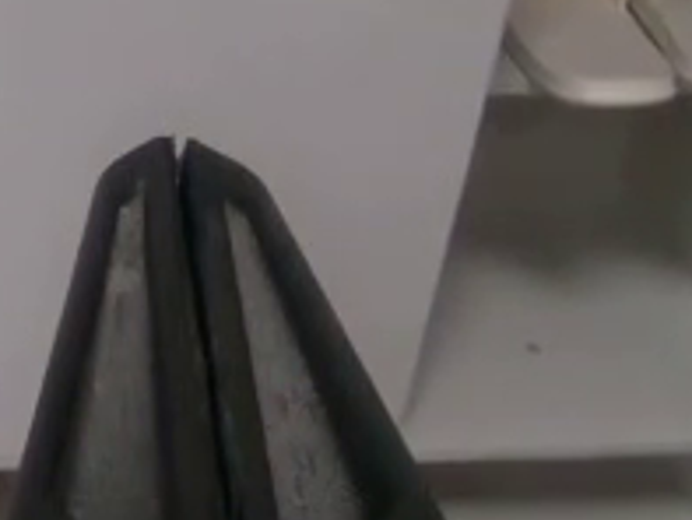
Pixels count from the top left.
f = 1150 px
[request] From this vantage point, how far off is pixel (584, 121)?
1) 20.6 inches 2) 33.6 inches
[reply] 2)
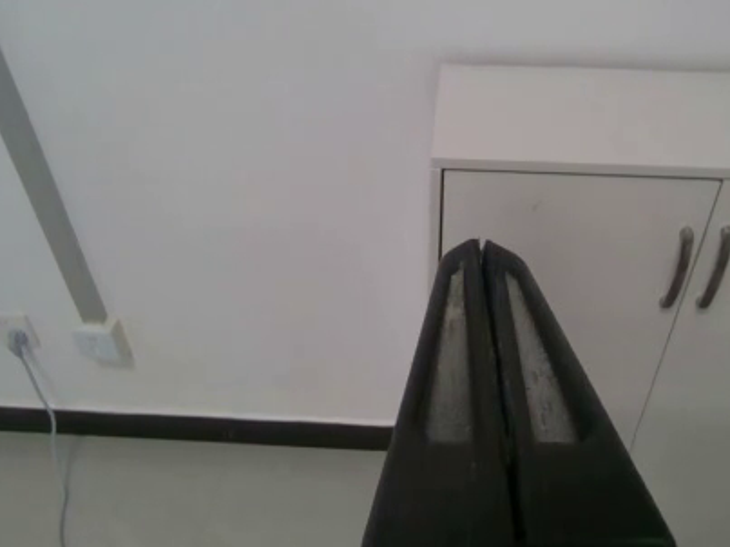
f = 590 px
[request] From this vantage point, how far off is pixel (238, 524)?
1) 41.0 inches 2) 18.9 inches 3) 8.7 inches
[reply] 1)
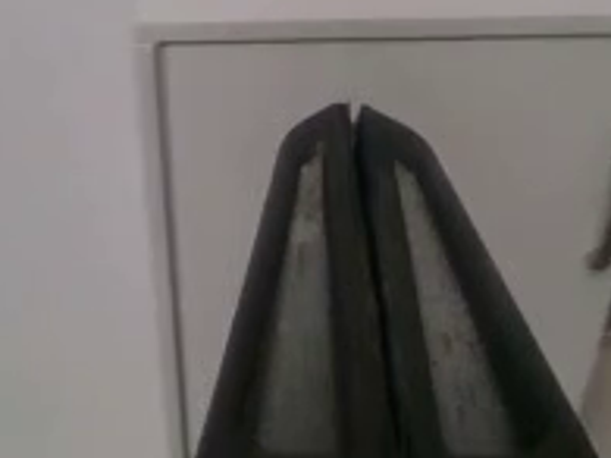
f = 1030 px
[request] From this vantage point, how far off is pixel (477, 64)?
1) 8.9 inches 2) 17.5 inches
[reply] 2)
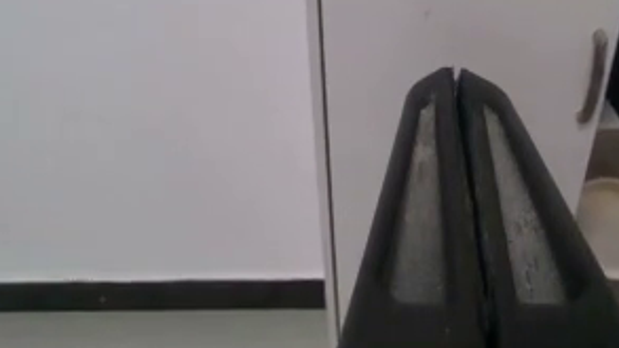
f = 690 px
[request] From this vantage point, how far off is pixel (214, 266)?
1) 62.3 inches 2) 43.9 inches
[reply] 2)
